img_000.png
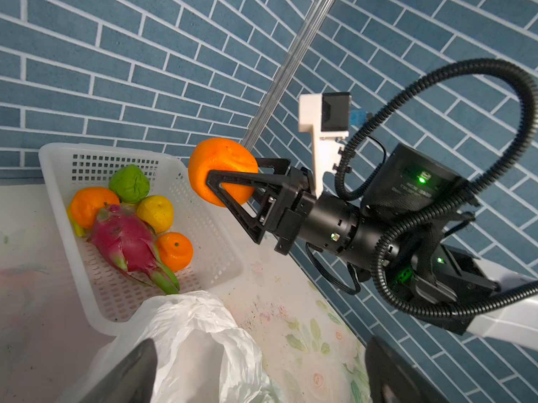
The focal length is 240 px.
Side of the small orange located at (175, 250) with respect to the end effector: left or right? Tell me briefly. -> Looks like left.
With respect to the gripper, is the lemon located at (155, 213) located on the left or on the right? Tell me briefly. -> The lemon located at (155, 213)? left.
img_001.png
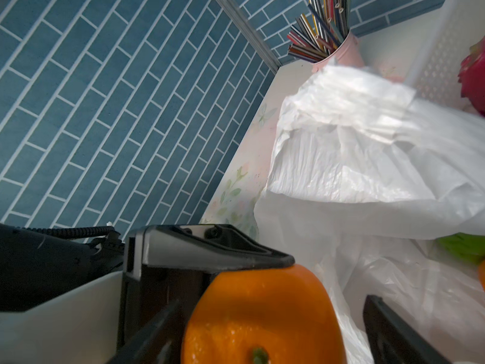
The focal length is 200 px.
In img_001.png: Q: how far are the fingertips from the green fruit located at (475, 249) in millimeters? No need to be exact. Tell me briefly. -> 230 mm in a straight line.
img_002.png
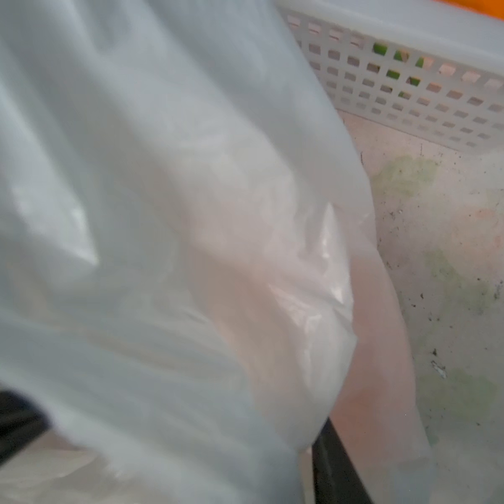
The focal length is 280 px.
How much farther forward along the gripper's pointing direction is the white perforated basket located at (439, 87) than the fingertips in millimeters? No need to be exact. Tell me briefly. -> 104 mm forward.
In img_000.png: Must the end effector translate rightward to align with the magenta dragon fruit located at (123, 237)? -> no
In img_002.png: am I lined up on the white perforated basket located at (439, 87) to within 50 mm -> no
